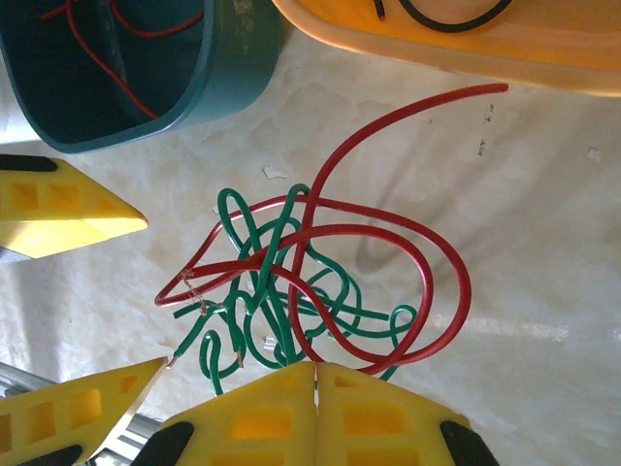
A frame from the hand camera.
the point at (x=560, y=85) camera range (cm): 9
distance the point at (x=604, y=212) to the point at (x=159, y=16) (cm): 26
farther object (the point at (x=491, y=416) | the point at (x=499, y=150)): point at (x=491, y=416)
